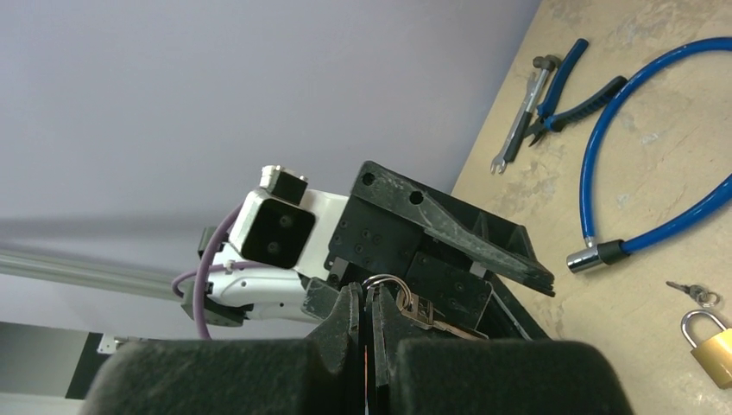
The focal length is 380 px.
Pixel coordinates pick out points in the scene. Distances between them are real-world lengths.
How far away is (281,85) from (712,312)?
620 mm

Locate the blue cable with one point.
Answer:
[590, 157]

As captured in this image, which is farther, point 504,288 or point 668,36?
point 504,288

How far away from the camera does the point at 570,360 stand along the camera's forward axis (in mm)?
33

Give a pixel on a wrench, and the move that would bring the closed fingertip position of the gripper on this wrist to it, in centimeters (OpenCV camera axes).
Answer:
[520,111], offset (23.5, -18.5, 44.2)

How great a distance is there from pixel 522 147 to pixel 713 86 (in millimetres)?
249

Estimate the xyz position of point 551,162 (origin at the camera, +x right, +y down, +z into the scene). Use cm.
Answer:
(24.7, -7.0, 51.6)

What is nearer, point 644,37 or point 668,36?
point 668,36

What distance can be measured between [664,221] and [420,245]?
289mm

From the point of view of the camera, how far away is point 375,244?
0.225m

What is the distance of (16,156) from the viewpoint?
2.002ft

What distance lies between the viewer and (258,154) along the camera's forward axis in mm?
677

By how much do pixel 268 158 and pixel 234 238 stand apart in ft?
1.573

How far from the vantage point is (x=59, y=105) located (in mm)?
586

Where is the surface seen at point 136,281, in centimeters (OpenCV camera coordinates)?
(-45.7, 13.3, 72.0)

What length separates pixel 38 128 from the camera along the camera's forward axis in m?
0.596

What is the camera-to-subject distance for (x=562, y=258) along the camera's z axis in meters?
0.462

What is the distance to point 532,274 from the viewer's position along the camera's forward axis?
5.70 inches

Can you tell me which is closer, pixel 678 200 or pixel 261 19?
pixel 678 200
